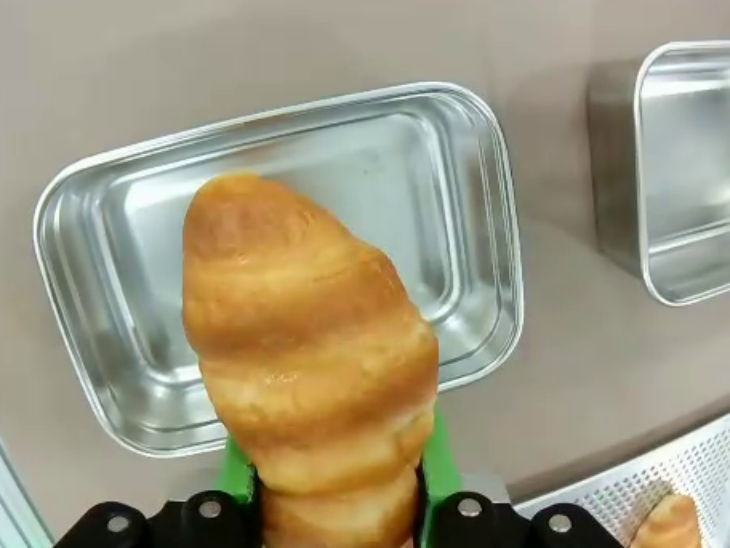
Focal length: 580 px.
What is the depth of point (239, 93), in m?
0.251
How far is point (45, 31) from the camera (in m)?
0.226
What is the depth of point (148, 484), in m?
0.298
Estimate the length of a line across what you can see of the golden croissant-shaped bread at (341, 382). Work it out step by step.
Physical size ~ 4.6 cm
Endpoints: (226, 424), (436, 349)
Size in the image = sqrt((436 - 226)**2 + (424 - 349)**2) = 223 px
